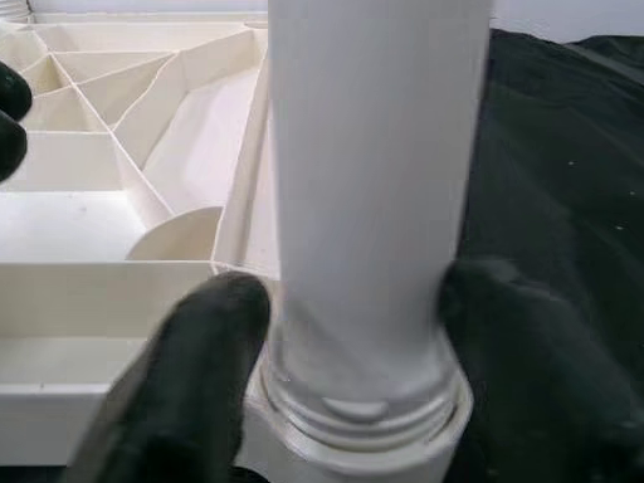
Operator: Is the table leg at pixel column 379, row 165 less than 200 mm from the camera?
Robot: yes
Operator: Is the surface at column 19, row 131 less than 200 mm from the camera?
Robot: yes
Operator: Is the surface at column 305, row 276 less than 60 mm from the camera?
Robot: no
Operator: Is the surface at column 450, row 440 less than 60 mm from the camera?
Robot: no
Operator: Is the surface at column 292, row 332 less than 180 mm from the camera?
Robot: yes
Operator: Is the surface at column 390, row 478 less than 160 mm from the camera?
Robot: yes
